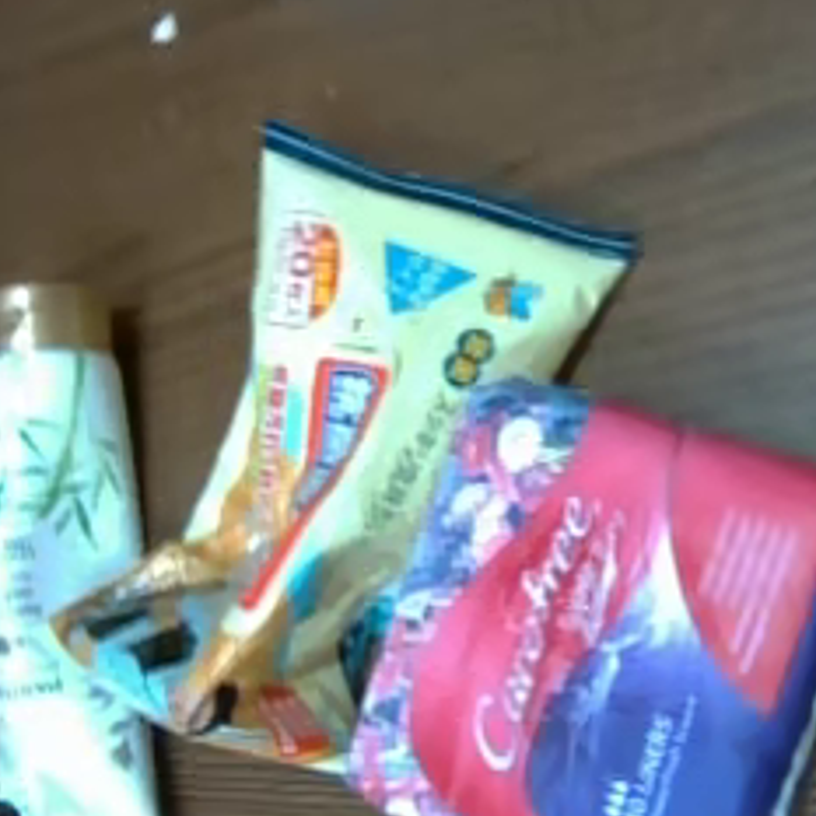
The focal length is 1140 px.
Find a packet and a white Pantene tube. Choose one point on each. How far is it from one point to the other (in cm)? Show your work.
Packet: at (639, 583), depth ≈ 30.2 cm
White Pantene tube: at (64, 537), depth ≈ 41.0 cm
Difference in the image plane ≈ 20.2 cm
Depth difference = 41.0 − 30.2 = 10.8 cm
Distance = √(difference in the image plane² + depth difference²) = √(20.2² + 10.8²) = 22.9 cm
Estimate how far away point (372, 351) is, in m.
0.36
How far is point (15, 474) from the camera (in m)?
0.40
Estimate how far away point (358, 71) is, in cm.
42.8
